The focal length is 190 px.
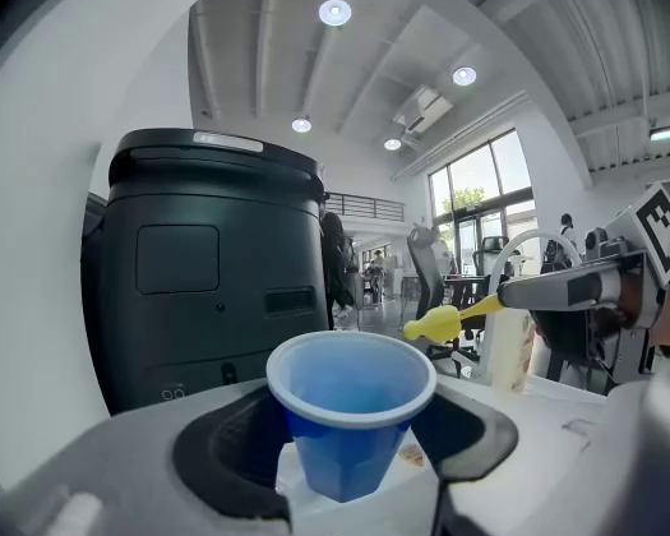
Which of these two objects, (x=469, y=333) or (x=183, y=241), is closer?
(x=183, y=241)

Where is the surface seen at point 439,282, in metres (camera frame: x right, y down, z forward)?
(0.833, 0.110, 1.411)

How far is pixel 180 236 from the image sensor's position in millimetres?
299

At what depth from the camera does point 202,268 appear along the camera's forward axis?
1.041 ft

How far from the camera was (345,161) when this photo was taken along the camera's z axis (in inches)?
220.29

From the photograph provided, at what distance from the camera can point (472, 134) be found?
3.727 meters

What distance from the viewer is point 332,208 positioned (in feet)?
18.770

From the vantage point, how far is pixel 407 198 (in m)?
6.421

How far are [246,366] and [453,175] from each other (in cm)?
682.1

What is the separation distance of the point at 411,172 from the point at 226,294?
714.3 centimetres

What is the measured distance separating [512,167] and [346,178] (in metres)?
4.531

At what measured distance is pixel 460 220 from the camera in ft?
16.399

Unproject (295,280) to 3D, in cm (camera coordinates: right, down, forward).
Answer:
(-8.9, 2.7, 43.0)

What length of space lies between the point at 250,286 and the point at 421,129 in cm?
656.3

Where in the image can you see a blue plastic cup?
[351,416]

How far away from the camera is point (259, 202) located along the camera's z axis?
1.284ft

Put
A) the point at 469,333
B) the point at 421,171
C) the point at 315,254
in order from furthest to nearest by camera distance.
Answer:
the point at 421,171 > the point at 469,333 > the point at 315,254

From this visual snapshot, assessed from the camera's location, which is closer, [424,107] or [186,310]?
[186,310]
